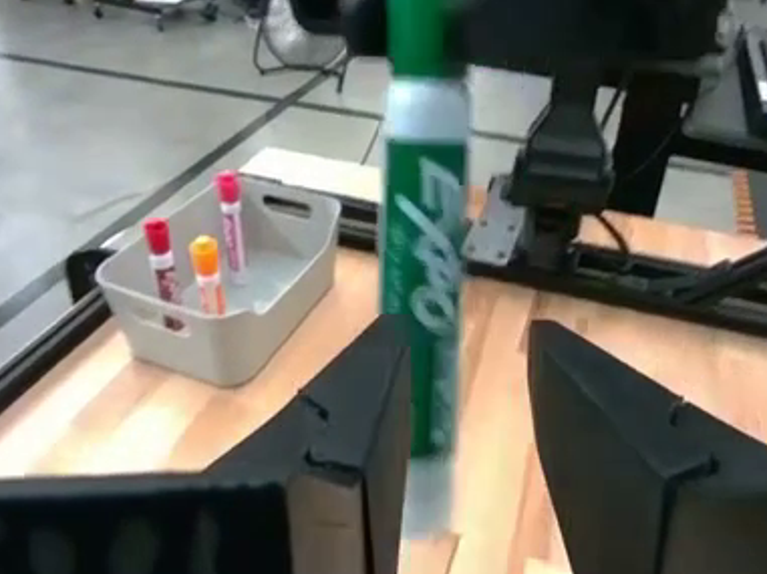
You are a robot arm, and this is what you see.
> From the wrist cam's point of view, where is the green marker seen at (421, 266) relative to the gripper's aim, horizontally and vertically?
left by 0.009 metres / up by 0.008 metres
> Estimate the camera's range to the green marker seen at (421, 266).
0.121 metres
